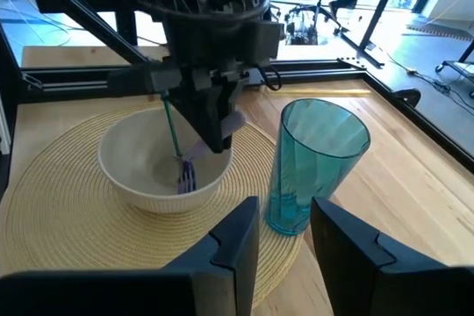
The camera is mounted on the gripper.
How far past the fingertips, in the pointing direction, is the white bowl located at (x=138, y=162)?
A. 14.7 cm
B. 45.5 cm
C. 25.9 cm
C. 25.9 cm

how far sideways is the white bowl from the tool tip
A. 17.7 cm to the right
B. 17.7 cm to the left
B. 17.7 cm to the left

